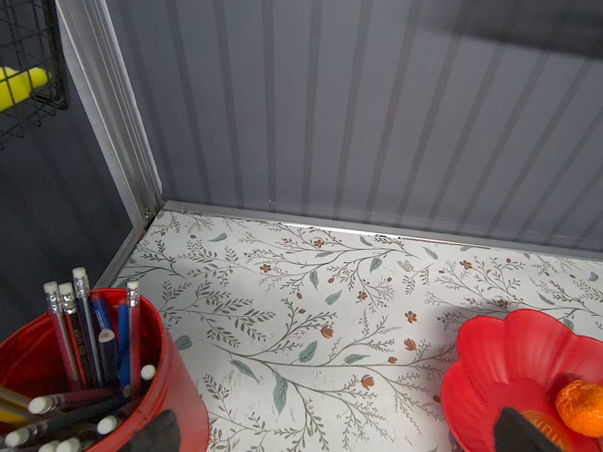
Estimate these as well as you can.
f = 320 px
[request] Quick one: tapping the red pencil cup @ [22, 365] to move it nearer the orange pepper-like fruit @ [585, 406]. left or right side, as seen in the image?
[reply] left
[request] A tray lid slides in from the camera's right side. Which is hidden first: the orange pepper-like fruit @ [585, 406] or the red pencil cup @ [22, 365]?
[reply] the orange pepper-like fruit
